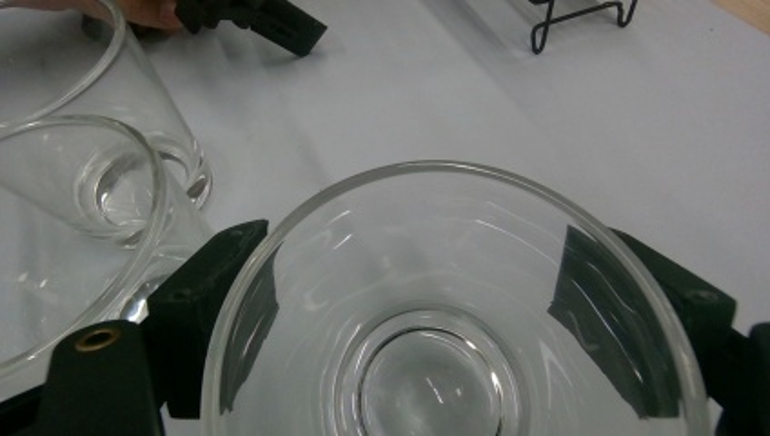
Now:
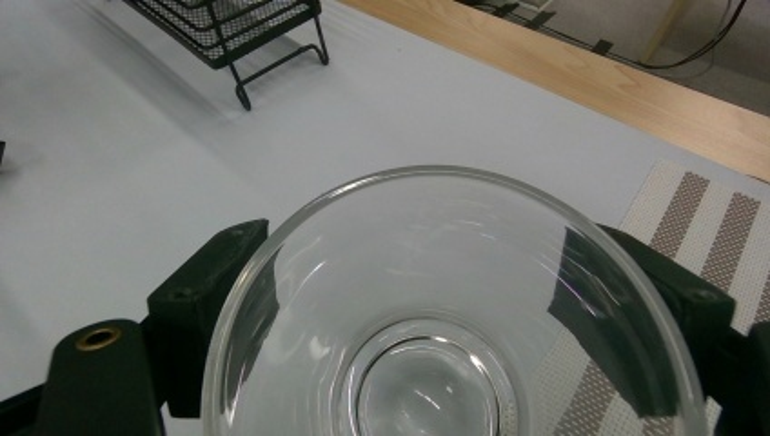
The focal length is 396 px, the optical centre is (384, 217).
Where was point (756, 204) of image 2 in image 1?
out of view
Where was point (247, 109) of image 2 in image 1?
[535, 53]
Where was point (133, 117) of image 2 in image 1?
[424, 32]
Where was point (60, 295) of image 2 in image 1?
[357, 170]
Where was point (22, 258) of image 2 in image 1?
[327, 130]
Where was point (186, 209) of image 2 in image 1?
[469, 131]
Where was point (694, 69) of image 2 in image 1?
out of view
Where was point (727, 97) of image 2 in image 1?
out of view
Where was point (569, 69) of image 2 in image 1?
out of view
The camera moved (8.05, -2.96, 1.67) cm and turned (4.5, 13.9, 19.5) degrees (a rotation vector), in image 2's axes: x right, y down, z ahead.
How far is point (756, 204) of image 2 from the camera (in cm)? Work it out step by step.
In image 1: out of view, so can't triangulate
Estimated depth ≈ 19.0 cm
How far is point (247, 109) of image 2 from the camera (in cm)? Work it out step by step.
In image 1: (535, 53)
Lens distortion: small
Corrected for the turn = (535, 53) rotated by (-4.5, -13.9, -19.5) degrees = (379, 72)
Parallax in x = 379 − 247 = 132 px
Pixels from centre = 379 − 384 = -5 px
Depth = (focal length × move right − pixels from centre × move ahead) / parallax = (396 × 8.05 − (-5) × 1.67) / 132 = (3187.8 − (-8.35)) / 132 = 3196.15 / 132 = 24.2 cm
